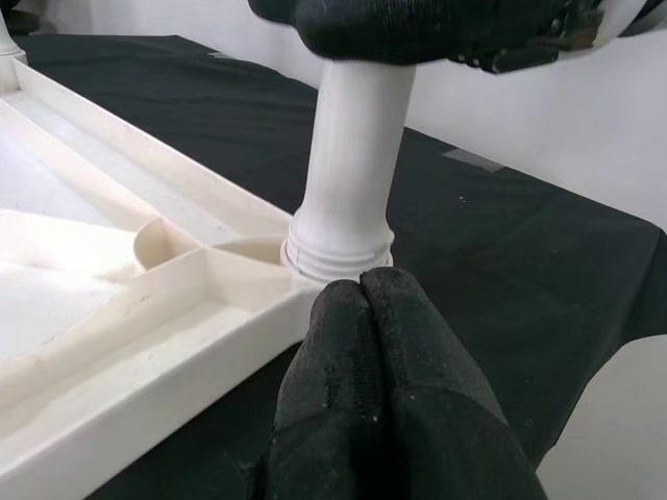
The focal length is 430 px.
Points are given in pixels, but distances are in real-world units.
<question>What distance is there between the spot at (x=519, y=271) and the spot at (x=181, y=416)? Write numbers in words.</question>
<answer>Two hundred twenty-seven millimetres.</answer>
<question>The spot at (x=181, y=416) or the spot at (x=519, y=271), which one's closer?</question>
<answer>The spot at (x=181, y=416).</answer>
<question>The spot at (x=193, y=252) is how far from the camera? Write numbers in words.</question>
<answer>One hundred eighty-nine millimetres.</answer>
<question>What's the distance from my viewpoint to the spot at (x=116, y=373)? Write numbers in words.</question>
<answer>One hundred sixty-four millimetres.</answer>
<question>For this image, determine the depth of the spot at (x=330, y=290). Write numbers in words.</question>
<answer>Eighty-six millimetres.</answer>
<question>Which is the closer of the two, the spot at (x=608, y=202) or the spot at (x=205, y=256)?</question>
<answer>The spot at (x=205, y=256).</answer>
<question>I want to know how far the spot at (x=116, y=373) is from the spot at (x=205, y=256). Write numbers in words.</question>
<answer>Sixty millimetres.</answer>
<question>Now find how far the spot at (x=608, y=202) is from the spot at (x=193, y=252). Write numbers in words.</question>
<answer>Four hundred fifty-eight millimetres.</answer>
